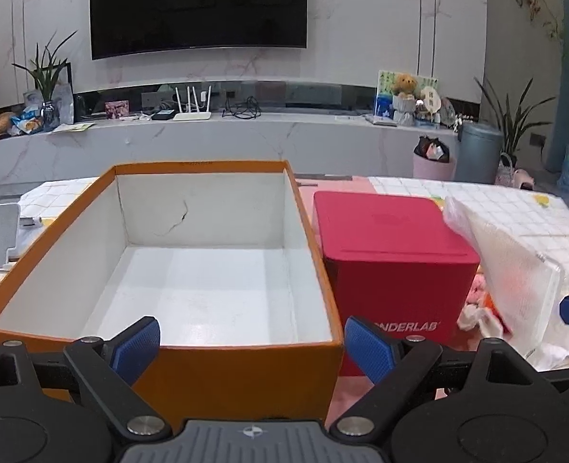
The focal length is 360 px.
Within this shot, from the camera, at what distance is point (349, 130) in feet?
5.787

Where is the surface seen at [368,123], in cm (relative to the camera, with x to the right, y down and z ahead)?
(45.1, -56.6, 181.2)

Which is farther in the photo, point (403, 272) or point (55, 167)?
point (55, 167)

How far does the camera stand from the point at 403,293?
0.277m

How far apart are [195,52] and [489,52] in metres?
1.815

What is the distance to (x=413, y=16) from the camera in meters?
1.707

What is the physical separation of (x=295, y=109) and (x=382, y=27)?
2.347ft

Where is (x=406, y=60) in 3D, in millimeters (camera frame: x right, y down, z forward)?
(729, -985, 1839)

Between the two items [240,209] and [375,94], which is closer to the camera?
[240,209]

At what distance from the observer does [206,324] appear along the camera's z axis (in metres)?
0.329

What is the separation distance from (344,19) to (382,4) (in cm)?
25.3

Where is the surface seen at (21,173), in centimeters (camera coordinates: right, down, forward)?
(-156.0, -36.0, 170.8)

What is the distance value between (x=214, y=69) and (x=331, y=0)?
2.491 feet

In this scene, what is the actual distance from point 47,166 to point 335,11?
1845 millimetres

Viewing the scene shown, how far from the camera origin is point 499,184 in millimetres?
1757

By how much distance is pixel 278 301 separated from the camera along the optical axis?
0.364 m

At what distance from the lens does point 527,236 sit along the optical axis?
53.1cm

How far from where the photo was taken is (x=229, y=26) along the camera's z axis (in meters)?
1.614

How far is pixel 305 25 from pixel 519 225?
153.3 centimetres

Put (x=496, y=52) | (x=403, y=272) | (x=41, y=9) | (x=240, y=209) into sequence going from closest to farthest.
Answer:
(x=403, y=272)
(x=240, y=209)
(x=41, y=9)
(x=496, y=52)

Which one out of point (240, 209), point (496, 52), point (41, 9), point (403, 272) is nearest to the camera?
point (403, 272)

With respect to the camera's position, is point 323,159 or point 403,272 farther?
point 323,159

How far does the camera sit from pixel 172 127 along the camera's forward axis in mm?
1697
